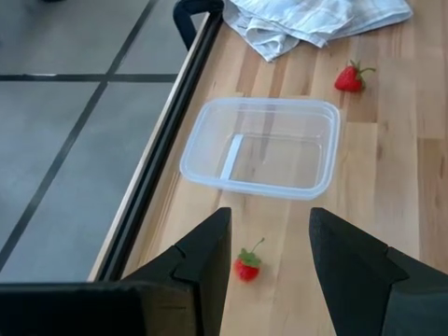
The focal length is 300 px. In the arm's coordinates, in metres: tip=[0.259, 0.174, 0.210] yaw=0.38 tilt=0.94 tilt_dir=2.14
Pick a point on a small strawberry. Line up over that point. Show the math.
Small strawberry: pixel (246, 266)
Where the gripper would land: (318, 309)
Offset right in the image ≈ -0.067 m
Offset up in the image ≈ 0.042 m
Image right, in the arm's axes = (cos(yaw), sin(yaw)) = (cos(0.38), sin(0.38)) = (0.929, 0.371)
Image up, in the arm's axes = (-sin(yaw), cos(yaw)) = (-0.371, 0.929)
Move = offset right * image right + offset up * image up = -0.067 * (0.929, 0.371) + 0.042 * (-0.371, 0.929) = (-0.078, 0.014) m
New position = tip + move = (0.259, 0.174) + (-0.078, 0.014) = (0.181, 0.188) m
Length of the move = sqrt((-0.078)^2 + 0.014^2) = 0.079 m
Lined up to begin with (within 0.02 m)? 0.079 >= 0.02, so no
